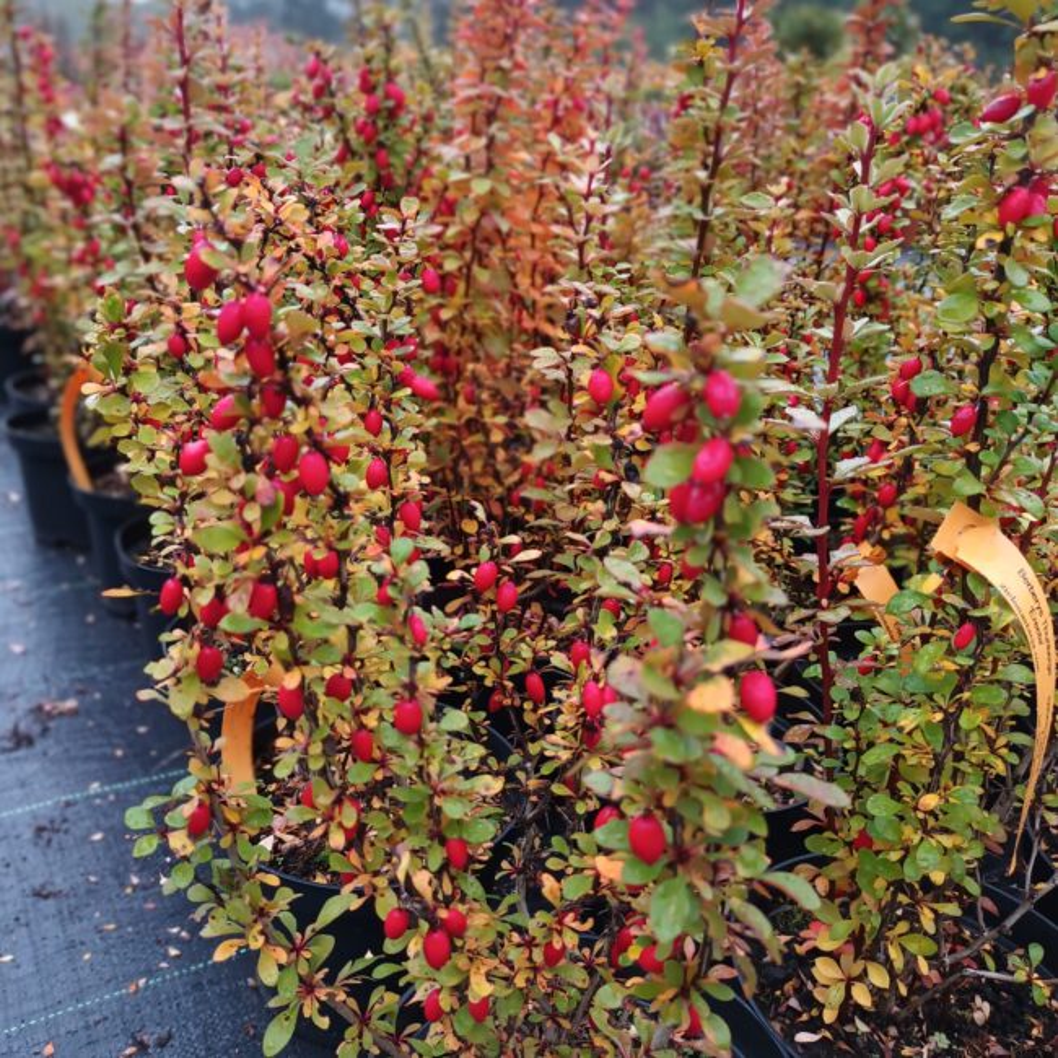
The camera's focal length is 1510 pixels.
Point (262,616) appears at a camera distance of 60.5 cm.
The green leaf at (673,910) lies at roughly 53.7 cm from the camera.
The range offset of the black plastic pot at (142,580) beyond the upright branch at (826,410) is 38.7 cm.
